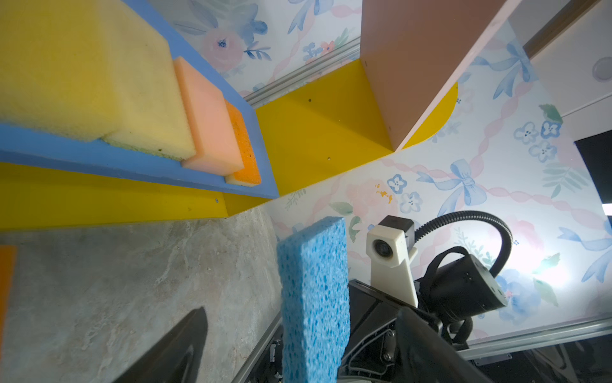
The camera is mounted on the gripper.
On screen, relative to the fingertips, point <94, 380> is lower.
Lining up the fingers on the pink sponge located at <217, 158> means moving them 8.4 cm left and 2.1 cm up.
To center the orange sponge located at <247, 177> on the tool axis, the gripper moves 7.1 cm left and 2.3 cm down.
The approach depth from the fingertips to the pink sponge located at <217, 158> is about 15.6 cm.
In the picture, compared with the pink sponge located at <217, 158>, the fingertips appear lower.
